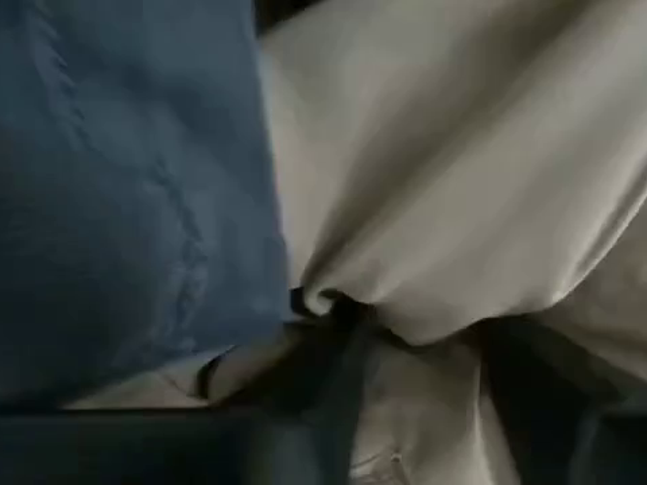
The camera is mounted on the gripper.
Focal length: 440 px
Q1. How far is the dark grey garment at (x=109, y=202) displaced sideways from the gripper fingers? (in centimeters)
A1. It's 6.3 centimeters to the left.

